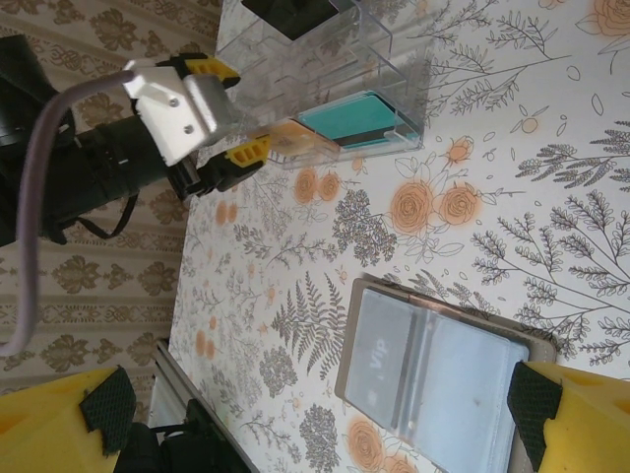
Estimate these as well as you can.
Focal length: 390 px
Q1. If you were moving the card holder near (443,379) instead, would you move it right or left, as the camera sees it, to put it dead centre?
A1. left

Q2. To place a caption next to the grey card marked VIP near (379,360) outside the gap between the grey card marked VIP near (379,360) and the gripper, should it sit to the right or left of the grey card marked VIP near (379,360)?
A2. right

